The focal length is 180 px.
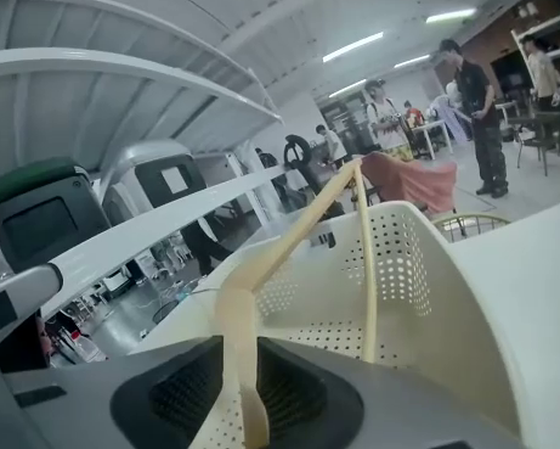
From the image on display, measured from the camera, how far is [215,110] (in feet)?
2.540

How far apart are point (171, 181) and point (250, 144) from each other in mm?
1399

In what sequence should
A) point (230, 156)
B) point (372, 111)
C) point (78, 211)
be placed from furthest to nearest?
point (372, 111) → point (230, 156) → point (78, 211)

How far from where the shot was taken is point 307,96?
409.7 centimetres

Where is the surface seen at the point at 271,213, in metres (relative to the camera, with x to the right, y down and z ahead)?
(-0.086, -0.114, 1.905)

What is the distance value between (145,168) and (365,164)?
142.0 cm

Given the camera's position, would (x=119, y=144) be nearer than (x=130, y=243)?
No

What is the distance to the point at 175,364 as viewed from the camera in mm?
56

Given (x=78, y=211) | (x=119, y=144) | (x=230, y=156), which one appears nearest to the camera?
(x=78, y=211)

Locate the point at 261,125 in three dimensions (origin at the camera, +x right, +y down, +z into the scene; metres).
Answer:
(-0.124, -0.791, 1.397)

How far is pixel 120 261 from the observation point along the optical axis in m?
0.175

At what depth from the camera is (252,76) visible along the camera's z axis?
128.1 cm

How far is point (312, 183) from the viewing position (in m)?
0.860

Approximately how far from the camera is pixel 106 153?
0.535 m

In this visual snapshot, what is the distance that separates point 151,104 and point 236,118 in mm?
584

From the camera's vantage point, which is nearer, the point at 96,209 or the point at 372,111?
the point at 96,209

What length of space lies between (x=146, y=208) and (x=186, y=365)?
1.496 feet

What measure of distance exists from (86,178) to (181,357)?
0.423 m

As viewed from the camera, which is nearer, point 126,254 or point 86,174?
point 126,254

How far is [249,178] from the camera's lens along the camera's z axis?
582 millimetres

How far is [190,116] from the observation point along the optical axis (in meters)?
0.729

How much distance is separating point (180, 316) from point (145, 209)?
0.348 meters

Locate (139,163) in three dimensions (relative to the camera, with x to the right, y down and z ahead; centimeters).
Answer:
(-35.8, -17.1, 38.5)
